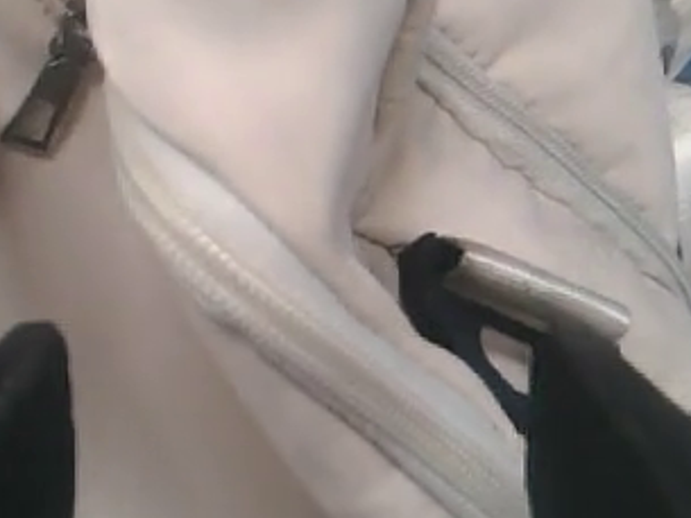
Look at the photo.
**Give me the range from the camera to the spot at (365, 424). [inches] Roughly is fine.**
About 6 inches

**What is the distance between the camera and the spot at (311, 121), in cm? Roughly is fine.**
About 14 centimetres

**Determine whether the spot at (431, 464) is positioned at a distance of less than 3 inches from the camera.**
No

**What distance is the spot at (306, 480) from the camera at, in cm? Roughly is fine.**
About 16 centimetres

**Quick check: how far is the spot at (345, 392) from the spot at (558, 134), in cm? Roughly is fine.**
About 10 centimetres

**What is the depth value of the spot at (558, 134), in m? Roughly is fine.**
About 0.24 metres

